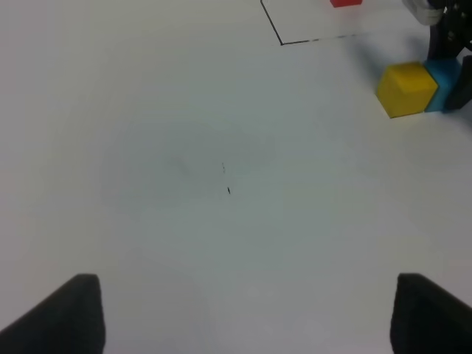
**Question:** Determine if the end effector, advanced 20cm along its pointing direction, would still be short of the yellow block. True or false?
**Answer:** True.

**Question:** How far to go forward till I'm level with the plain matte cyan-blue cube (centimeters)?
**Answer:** Around 36.0cm forward.

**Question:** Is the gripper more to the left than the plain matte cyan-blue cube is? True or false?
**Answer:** True.

